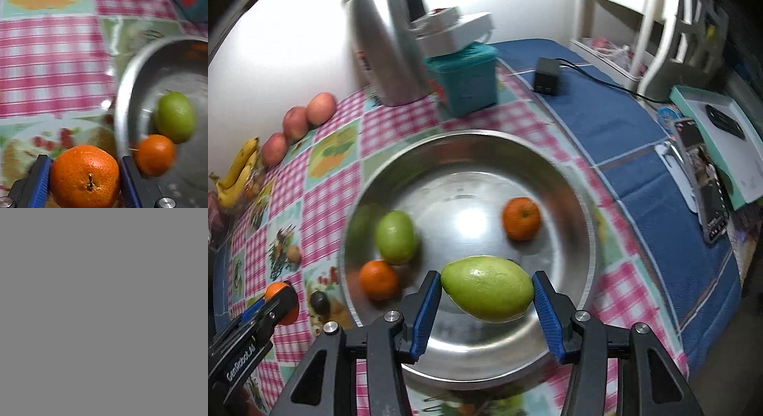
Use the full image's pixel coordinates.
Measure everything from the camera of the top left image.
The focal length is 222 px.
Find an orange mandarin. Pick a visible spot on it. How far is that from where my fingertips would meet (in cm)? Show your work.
Where the fingertips would meet: at (82, 160), depth ≈ 13.1 cm
Orange mandarin: at (85, 179), depth ≈ 9.4 cm
Ahead = object depth - fingertip depth = 9.4 - 13.1 = -3.7 cm
Right of the fingertips ≈ 0.1 cm
Down from the fingertips ≈ 0.0 cm
Straight-line distance = √(ahead² + right² + down²) = √((-3.7)² + 0.1² + 0.0²) = 3.7 cm
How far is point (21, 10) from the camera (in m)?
0.245
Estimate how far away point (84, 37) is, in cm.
24.0
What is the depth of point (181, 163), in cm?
19.8
